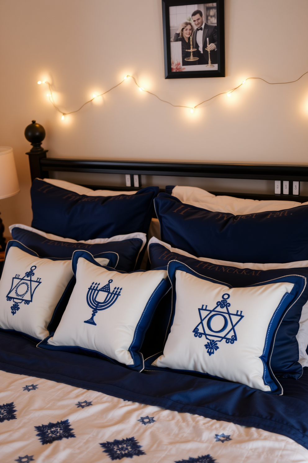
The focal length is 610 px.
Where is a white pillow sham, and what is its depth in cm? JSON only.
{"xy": [226, 326], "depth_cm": 212.8}
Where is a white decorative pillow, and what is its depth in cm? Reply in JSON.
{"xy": [108, 312], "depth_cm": 230.3}
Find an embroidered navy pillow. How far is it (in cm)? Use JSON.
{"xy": [69, 247], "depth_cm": 273.3}
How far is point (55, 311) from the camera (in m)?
2.542
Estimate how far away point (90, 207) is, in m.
2.893
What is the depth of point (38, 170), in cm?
341.6
